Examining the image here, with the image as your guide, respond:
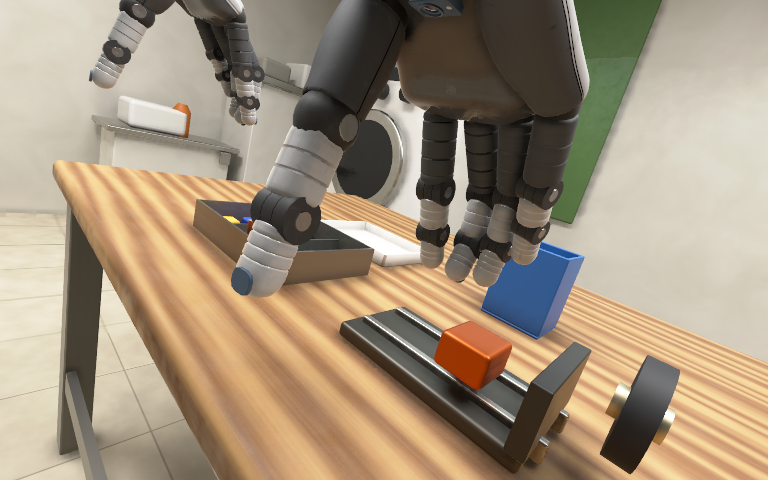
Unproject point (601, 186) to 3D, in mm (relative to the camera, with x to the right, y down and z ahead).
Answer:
(1393, -343, 2243)

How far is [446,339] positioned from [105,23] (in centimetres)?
325.7

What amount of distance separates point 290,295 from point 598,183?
2.38m

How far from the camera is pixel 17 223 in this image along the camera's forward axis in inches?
88.91

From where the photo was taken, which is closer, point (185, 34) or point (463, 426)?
point (463, 426)

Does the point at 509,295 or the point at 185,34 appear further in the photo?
the point at 185,34

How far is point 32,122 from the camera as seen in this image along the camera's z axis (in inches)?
90.94

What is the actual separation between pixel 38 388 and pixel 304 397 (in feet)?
4.72

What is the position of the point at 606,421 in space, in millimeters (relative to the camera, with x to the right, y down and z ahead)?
(241, 196, 379)

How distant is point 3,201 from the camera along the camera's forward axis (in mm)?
2341

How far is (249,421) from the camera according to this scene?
0.26m

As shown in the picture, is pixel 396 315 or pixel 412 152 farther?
pixel 412 152

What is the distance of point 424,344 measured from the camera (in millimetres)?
400

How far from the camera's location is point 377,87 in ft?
0.56

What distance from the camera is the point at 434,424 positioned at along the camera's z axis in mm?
306

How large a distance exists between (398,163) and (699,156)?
5.453 feet

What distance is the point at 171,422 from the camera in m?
1.18

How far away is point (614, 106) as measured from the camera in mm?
2151

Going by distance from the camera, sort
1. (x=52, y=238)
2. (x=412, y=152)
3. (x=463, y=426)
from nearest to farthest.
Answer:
1. (x=463, y=426)
2. (x=412, y=152)
3. (x=52, y=238)

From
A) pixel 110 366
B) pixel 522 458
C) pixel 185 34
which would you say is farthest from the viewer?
pixel 185 34

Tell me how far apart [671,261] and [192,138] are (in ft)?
10.85

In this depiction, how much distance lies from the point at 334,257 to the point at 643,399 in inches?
16.04

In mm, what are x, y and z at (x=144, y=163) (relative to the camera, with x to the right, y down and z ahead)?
(-1648, -526, 2409)
